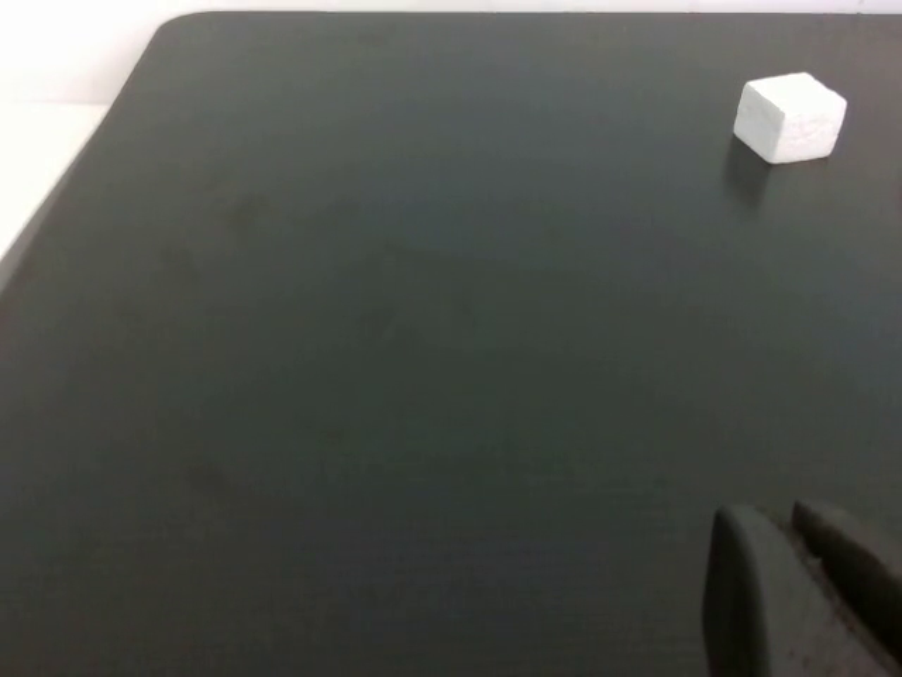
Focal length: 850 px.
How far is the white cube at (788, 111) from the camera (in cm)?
42.0
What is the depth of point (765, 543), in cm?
9.9
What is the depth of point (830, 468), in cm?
25.7
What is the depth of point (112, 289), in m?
0.319
